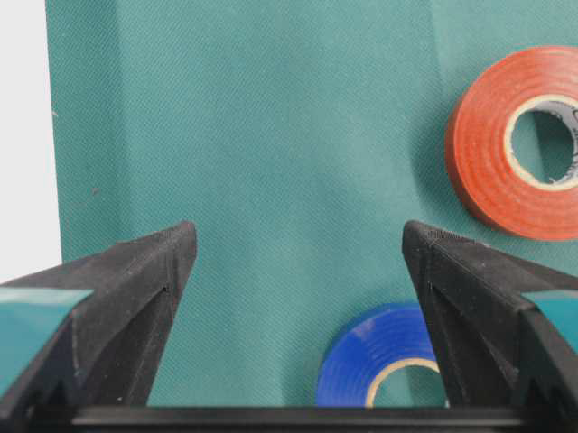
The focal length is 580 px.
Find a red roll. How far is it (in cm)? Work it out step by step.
Location: (489, 153)
Edge pixels: (511, 53), (511, 234)
Size in pixels = 234 − 53 = 181 px
Actual size ≈ 6.8 cm
Distance from the camera = focal length × actual size ÷ size in pixels = 580 × 6.8 ÷ 181 = 21.8 cm
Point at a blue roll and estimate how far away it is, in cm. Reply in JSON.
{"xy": [361, 361], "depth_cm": 21.3}
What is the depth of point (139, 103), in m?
0.239
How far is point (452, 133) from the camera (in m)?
0.218
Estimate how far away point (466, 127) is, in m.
0.216
